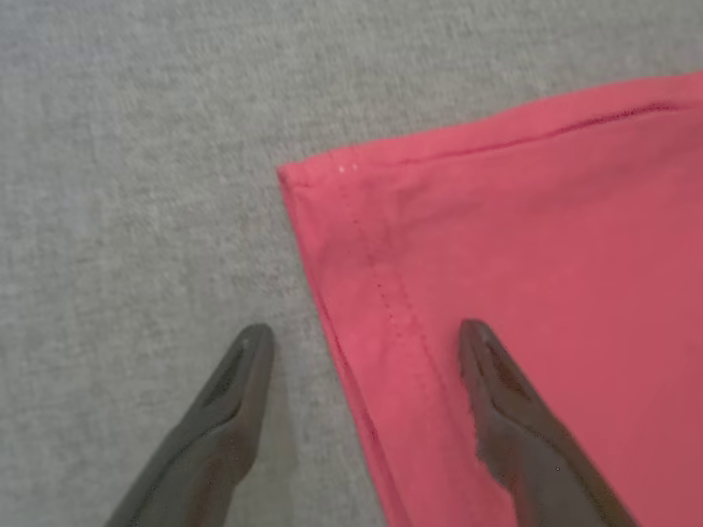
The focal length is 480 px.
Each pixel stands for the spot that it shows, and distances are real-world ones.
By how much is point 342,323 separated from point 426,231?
27 millimetres

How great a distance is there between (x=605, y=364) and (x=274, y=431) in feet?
0.242

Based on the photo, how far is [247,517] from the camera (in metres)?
0.091

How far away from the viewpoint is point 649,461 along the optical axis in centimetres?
10.2

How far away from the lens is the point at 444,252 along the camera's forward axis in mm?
106

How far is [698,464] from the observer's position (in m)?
0.102

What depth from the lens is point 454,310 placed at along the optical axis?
0.104m

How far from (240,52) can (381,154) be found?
0.040 meters

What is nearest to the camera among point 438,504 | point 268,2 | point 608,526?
point 608,526

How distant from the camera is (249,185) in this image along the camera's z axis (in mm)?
105

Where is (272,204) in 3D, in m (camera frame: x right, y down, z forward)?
(-0.017, -0.012, 0.104)

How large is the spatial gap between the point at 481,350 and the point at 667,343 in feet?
0.165

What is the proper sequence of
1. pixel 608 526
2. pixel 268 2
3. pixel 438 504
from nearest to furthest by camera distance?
1. pixel 608 526
2. pixel 438 504
3. pixel 268 2

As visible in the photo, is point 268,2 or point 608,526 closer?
point 608,526

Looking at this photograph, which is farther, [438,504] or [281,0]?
[281,0]

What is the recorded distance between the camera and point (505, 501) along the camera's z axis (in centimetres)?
9.6

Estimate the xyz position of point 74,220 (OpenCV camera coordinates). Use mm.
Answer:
(-56, -9, 100)

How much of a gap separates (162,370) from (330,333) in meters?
0.034

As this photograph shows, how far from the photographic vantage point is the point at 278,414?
0.096 metres

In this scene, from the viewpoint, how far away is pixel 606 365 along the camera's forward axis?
10.5 cm

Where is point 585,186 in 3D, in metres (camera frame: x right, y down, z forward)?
(0.054, -0.018, 0.112)

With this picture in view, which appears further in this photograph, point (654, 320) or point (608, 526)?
point (654, 320)

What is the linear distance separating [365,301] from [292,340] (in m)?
0.017
